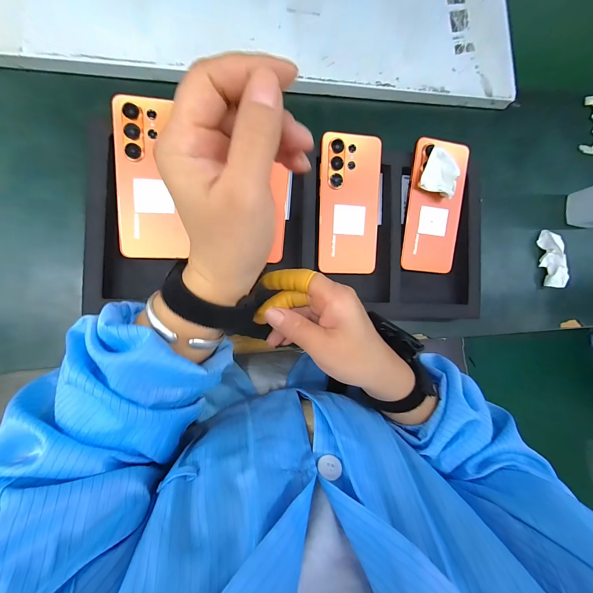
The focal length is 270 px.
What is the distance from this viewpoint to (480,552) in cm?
17.1

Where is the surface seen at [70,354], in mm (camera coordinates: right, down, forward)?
(-149, 38, 178)

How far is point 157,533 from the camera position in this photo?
0.155 meters

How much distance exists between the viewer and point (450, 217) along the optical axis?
0.370m

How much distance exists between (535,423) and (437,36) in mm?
1083

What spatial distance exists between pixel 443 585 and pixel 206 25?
556 millimetres

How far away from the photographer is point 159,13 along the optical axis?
324mm

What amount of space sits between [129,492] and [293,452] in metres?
0.117

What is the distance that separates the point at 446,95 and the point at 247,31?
0.921ft

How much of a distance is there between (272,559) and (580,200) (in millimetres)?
595

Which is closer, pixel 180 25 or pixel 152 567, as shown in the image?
pixel 152 567

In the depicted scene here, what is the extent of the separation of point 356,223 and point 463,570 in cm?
31.7

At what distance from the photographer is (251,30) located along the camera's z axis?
338mm

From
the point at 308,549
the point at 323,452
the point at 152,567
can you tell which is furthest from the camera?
the point at 323,452

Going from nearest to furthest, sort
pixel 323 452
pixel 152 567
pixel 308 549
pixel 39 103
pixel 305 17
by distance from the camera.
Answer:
pixel 152 567 < pixel 308 549 < pixel 323 452 < pixel 39 103 < pixel 305 17

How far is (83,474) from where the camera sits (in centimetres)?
17.4

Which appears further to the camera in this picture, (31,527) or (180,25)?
(180,25)

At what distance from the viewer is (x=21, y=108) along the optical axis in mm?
308

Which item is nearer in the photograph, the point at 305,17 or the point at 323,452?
the point at 323,452

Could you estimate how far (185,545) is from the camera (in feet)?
0.485

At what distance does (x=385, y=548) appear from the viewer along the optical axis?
0.158 m

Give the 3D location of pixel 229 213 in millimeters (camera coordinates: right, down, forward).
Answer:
(-34, -43, 138)

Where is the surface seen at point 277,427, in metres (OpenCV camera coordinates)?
(-0.016, 0.115, 0.236)
